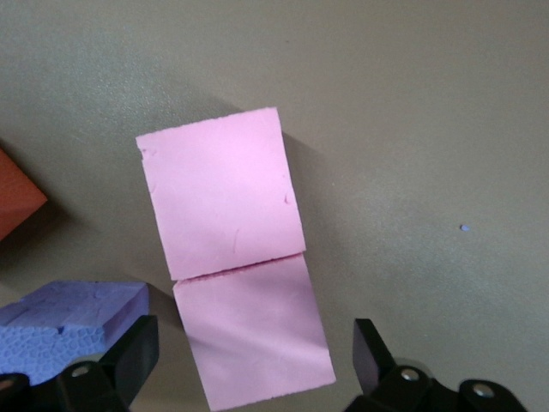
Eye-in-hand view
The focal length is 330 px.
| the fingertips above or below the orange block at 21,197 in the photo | below |
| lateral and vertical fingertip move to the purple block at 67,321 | left by 8.5 cm, up by 1.2 cm |
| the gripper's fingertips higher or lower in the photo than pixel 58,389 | higher |
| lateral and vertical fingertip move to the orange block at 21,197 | left by 12.8 cm, up by 6.7 cm |
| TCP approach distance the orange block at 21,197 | 2.0 cm |
